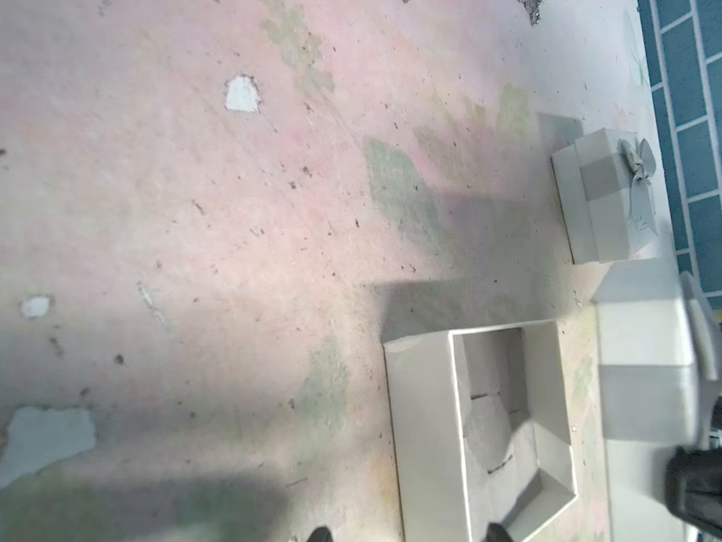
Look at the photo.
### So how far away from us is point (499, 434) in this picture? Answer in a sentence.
Point (499, 434) sits about 14.4 cm away.

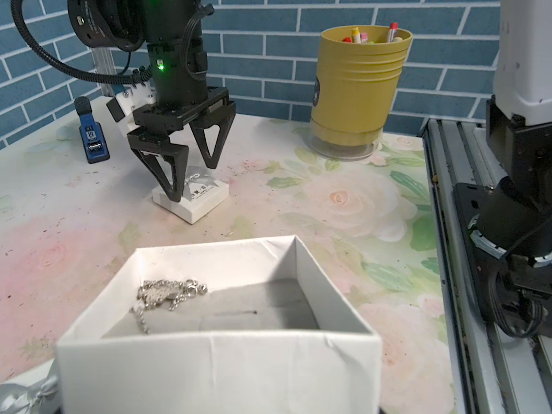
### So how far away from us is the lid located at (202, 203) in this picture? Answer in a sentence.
The lid located at (202, 203) sits about 36.9 cm away.

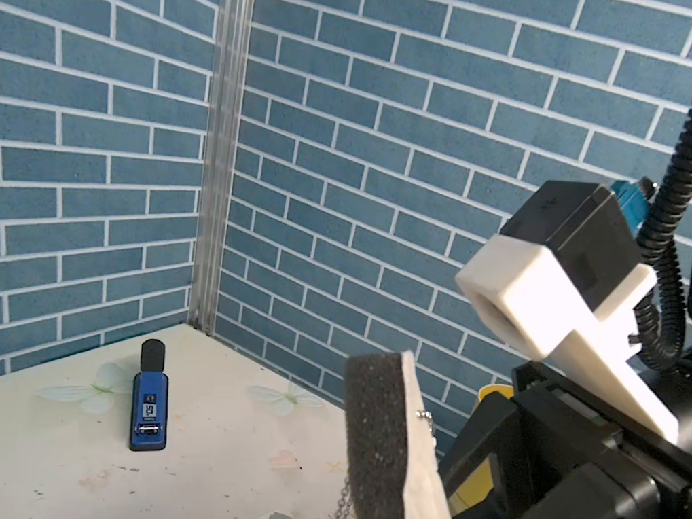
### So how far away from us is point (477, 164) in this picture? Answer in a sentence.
Point (477, 164) sits about 62.0 cm away.

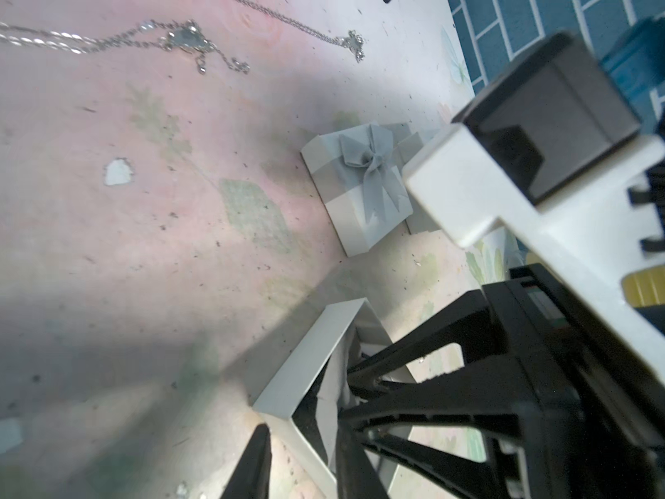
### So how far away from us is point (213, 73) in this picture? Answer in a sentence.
Point (213, 73) sits about 14.9 cm away.

